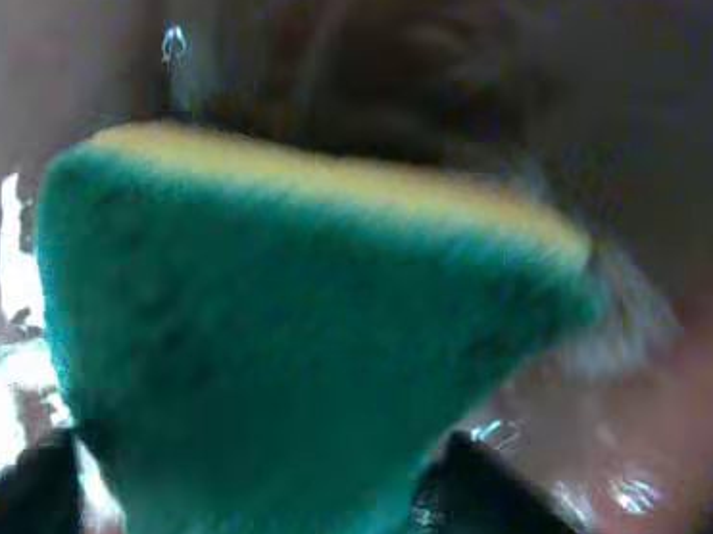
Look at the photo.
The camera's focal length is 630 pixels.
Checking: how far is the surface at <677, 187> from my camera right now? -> Roughly 3.9 in.
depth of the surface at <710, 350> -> Roughly 4.3 in.
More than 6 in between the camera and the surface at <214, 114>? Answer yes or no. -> No.
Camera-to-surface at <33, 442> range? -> Roughly 4.3 in.
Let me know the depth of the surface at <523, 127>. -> Roughly 3.7 in.
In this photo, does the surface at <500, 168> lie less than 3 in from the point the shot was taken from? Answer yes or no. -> No.
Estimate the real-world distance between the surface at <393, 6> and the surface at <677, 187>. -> Roughly 2.0 in.
